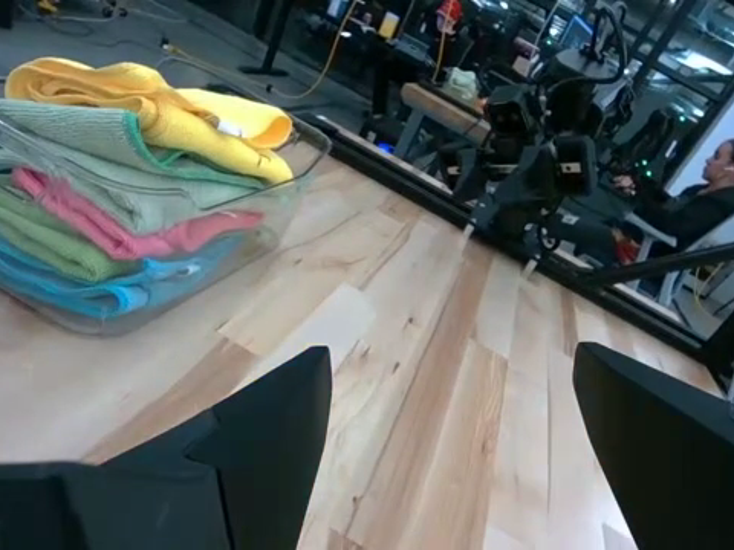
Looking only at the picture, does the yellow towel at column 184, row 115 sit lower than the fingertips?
No.
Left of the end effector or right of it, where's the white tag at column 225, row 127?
left
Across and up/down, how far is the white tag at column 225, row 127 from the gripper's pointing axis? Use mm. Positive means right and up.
(-128, 39)
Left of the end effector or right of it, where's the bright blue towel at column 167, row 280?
left
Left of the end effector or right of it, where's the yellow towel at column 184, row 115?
left
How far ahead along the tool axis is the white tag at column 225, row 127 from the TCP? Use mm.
238
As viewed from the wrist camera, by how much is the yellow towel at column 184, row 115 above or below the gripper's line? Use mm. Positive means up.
47
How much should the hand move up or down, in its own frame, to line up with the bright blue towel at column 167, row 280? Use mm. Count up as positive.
-51
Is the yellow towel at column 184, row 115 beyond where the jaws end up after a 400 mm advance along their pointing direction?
No.
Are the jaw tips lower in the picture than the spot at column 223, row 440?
No.
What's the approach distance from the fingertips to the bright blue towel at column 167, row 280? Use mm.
194
